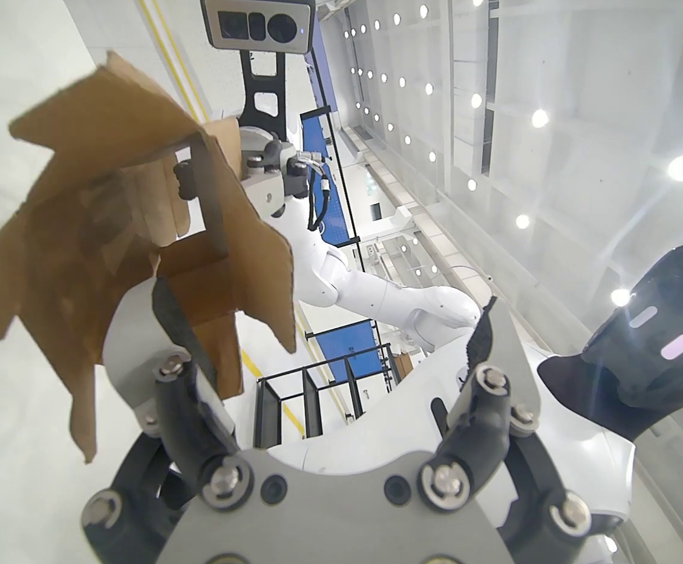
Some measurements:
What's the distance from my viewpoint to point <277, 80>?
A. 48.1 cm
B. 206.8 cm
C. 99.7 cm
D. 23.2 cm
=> D
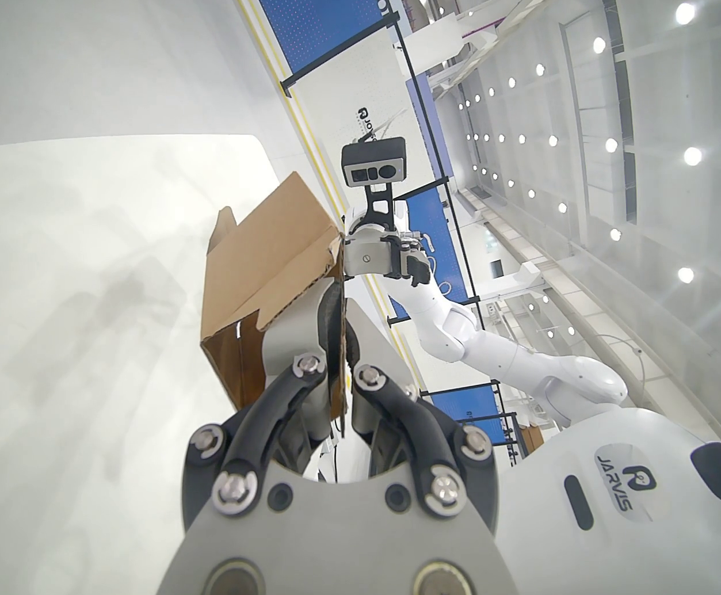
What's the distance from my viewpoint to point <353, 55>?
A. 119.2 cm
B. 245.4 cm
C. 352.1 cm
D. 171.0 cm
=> B
